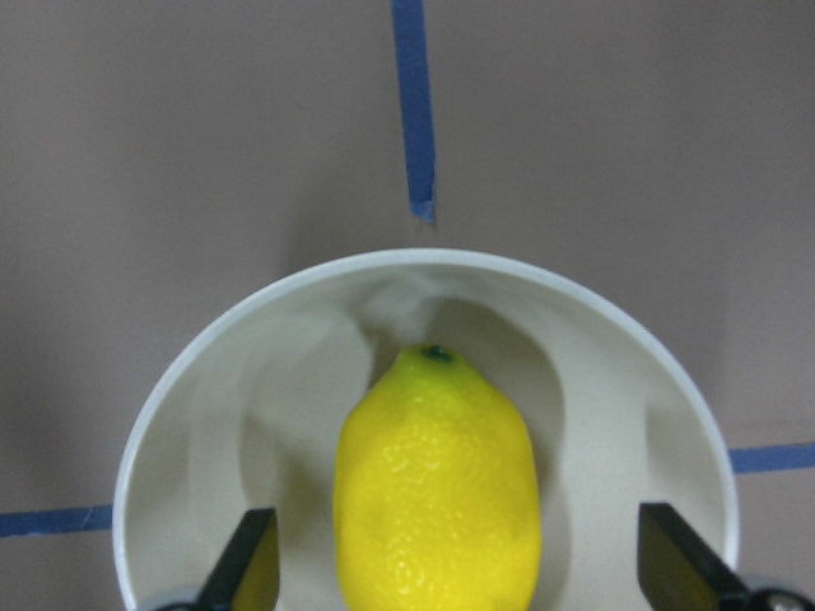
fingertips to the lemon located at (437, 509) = 13 millimetres
